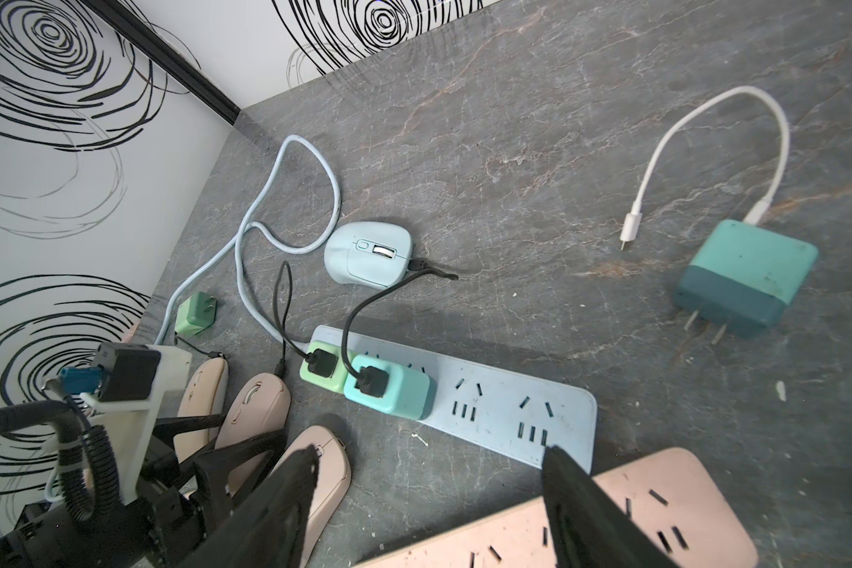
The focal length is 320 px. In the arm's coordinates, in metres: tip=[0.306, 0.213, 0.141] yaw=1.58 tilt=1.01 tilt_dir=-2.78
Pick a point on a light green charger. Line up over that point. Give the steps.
Light green charger: at (328, 382)
Going straight down, the gripper lands at: (521, 458)
Error right in the picture ≈ -0.103 m
Error up in the picture ≈ 0.039 m
Picture right, in the arm's axes = (cos(yaw), sin(yaw)) = (cos(1.58), sin(1.58)) = (-0.009, 1.000)
Picture up, in the arm's axes = (-sin(yaw), cos(yaw)) = (-1.000, -0.009)
Move = error right × picture right + error up × picture up = -0.103 × (-0.009, 1.000) + 0.039 × (-1.000, -0.009) = (-0.038, -0.103) m
Target = tip + move = (0.306, 0.213) + (-0.038, -0.103) = (0.268, 0.110) m
Distance to move = √((-0.038)² + (-0.103)²) = 0.110 m
Lined up to begin with (within 0.02 m)? 0.110 ≥ 0.02, so no
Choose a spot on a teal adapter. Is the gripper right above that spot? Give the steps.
Teal adapter: at (745, 275)
Going straight down, the gripper lands at: (521, 458)
Error right in the picture ≈ 0.121 m
Error up in the picture ≈ 0.078 m
Picture right, in the arm's axes = (cos(yaw), sin(yaw)) = (cos(1.58), sin(1.58)) = (-0.009, 1.000)
Picture up, in the arm's axes = (-sin(yaw), cos(yaw)) = (-1.000, -0.009)
Move = error right × picture right + error up × picture up = 0.121 × (-0.009, 1.000) + 0.078 × (-1.000, -0.009) = (-0.079, 0.120) m
Target = tip + move = (0.306, 0.213) + (-0.079, 0.120) = (0.227, 0.333) m
Distance to move = √((-0.079)² + 0.120²) = 0.144 m
Lined up (within 0.02 m)? 0.144 ≥ 0.02, so no
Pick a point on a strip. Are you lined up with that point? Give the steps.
Strip: at (499, 408)
Going straight down, the gripper lands at: (521, 458)
Error right in the picture ≈ -0.011 m
Error up in the picture ≈ 0.025 m
Picture right, in the arm's axes = (cos(yaw), sin(yaw)) = (cos(1.58), sin(1.58)) = (-0.009, 1.000)
Picture up, in the arm's axes = (-sin(yaw), cos(yaw)) = (-1.000, -0.009)
Move = error right × picture right + error up × picture up = -0.011 × (-0.009, 1.000) + 0.025 × (-1.000, -0.009) = (-0.025, -0.011) m
Target = tip + move = (0.306, 0.213) + (-0.025, -0.011) = (0.281, 0.202) m
Distance to move = √((-0.025)² + (-0.011)²) = 0.027 m
Lined up (within 0.02 m)? 0.027 ≥ 0.02, so no
